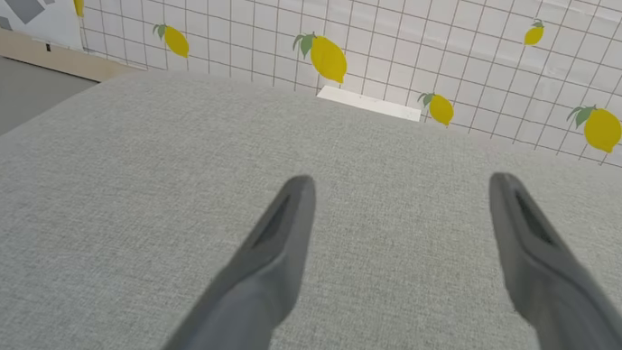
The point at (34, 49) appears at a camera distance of 1154 millimeters.
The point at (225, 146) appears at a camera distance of 339 millimeters.
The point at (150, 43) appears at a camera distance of 1035 millimeters.
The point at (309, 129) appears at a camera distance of 372 millimeters.
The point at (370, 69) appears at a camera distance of 901 millimeters.
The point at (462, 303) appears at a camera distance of 227 millimeters.
